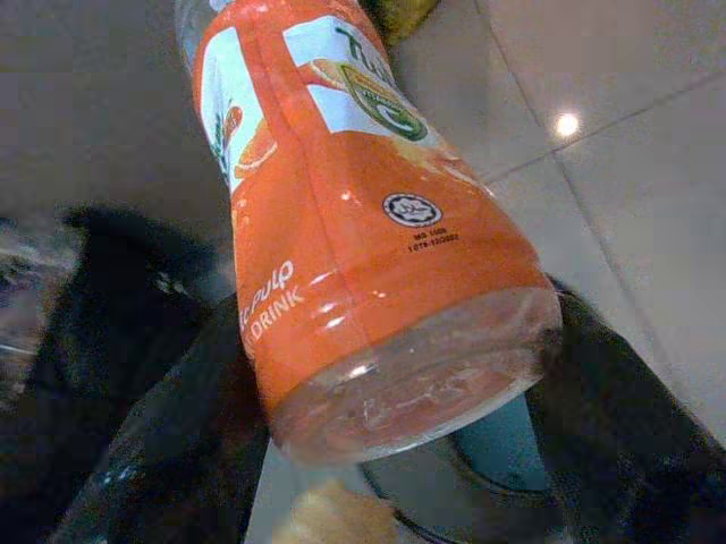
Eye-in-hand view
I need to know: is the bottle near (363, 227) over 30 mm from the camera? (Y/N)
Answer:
Y
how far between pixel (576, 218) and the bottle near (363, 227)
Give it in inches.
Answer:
about 25.3 in
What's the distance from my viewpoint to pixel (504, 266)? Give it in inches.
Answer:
about 2.5 in
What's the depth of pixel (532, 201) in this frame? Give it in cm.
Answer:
about 66.8 cm
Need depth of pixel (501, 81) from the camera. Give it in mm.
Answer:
about 761 mm
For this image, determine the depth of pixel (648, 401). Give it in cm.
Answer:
about 6.3 cm
